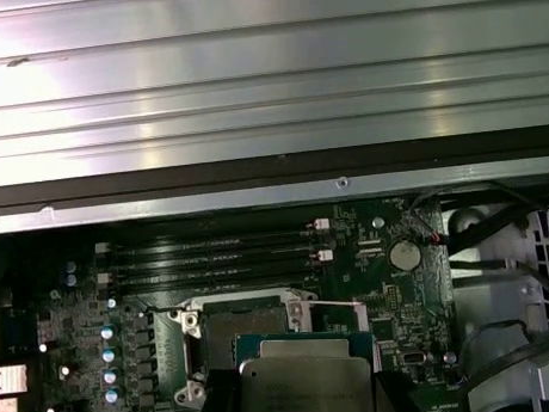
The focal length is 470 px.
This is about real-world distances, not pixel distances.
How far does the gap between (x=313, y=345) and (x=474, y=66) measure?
29.5cm

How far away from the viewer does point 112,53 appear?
1.212 feet

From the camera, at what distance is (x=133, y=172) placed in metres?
0.18

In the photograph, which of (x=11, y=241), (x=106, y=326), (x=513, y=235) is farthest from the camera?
(x=513, y=235)

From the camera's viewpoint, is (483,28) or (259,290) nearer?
(259,290)

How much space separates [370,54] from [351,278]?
0.17 metres

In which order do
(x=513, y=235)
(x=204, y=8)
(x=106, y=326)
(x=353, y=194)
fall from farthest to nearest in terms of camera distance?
(x=204, y=8), (x=513, y=235), (x=106, y=326), (x=353, y=194)

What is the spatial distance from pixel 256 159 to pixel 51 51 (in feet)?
0.91

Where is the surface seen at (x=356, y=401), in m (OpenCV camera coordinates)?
(0.025, 0.059, 0.144)

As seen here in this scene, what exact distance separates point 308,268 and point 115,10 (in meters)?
0.26

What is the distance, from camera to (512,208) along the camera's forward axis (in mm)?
331

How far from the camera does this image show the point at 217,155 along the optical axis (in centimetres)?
36.3

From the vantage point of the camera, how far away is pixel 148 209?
7.13 inches

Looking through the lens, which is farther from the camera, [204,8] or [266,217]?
[204,8]

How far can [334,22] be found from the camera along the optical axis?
365mm

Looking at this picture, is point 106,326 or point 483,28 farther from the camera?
point 483,28

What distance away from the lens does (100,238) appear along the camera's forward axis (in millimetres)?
328

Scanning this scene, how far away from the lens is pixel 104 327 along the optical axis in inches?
12.56

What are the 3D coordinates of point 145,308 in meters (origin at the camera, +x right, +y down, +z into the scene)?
(-0.089, 0.070, 0.326)

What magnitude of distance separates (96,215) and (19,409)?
0.638ft

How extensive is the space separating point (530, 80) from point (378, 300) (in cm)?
20.6

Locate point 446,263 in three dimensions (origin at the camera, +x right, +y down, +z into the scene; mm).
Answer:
(118, 39, 323)

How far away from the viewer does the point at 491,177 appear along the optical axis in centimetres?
17.9
